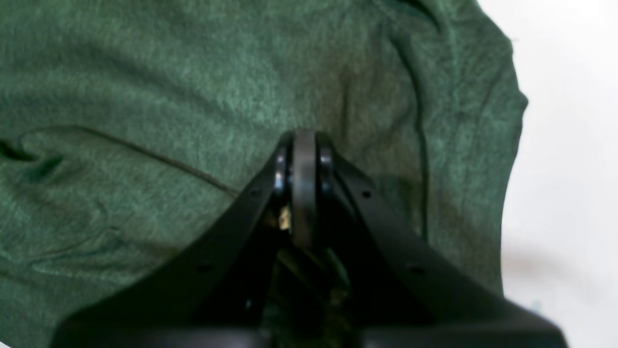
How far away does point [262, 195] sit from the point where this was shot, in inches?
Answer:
3.3 inches, roughly.
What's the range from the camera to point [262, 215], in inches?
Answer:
Estimated at 3.0 inches.
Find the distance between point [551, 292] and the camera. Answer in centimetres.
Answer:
12.2 centimetres or so.
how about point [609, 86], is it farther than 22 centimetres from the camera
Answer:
no
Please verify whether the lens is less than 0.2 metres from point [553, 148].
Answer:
yes
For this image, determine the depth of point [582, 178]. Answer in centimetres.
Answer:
It's roughly 11.3 centimetres from the lens.
